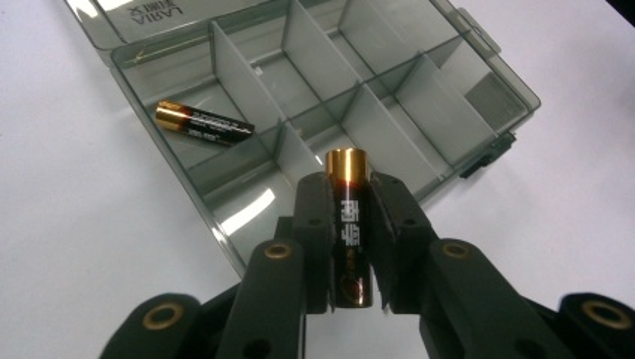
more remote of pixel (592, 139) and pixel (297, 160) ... Pixel (592, 139)
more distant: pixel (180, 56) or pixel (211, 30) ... Pixel (180, 56)
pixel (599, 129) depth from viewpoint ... 26.9 centimetres
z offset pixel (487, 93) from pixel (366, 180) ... 11.7 centimetres
